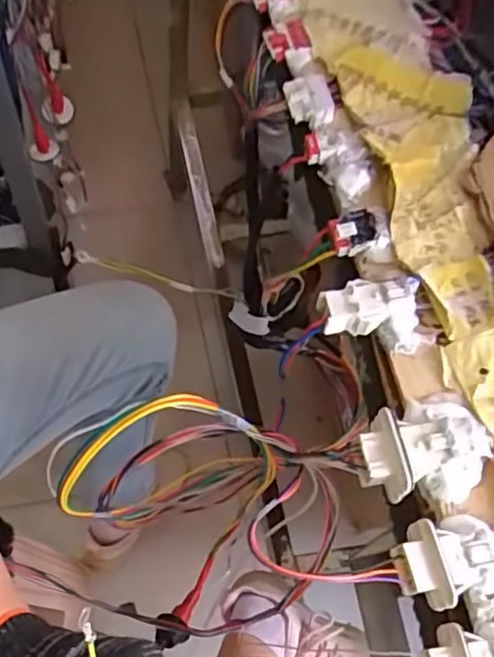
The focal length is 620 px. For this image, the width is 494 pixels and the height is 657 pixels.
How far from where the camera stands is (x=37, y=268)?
917 millimetres

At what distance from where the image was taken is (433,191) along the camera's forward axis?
398 mm

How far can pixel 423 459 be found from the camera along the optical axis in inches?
11.78

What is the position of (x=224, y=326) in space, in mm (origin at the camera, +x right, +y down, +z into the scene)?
(-44, 10, 1122)

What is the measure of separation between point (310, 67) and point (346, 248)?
0.435 feet

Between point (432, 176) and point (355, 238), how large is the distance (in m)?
0.066

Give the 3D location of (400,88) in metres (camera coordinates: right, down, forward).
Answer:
(0.091, -0.135, 0.446)

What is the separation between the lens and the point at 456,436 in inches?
11.82

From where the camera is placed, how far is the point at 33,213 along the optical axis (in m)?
0.850

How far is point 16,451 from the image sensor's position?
0.589m

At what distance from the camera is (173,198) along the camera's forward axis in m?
1.416

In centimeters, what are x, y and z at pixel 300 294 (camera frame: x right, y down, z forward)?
(4.2, -2.0, 55.6)

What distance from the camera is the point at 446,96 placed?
0.435 meters

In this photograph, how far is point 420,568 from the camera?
0.270m

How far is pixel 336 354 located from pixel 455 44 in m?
0.239
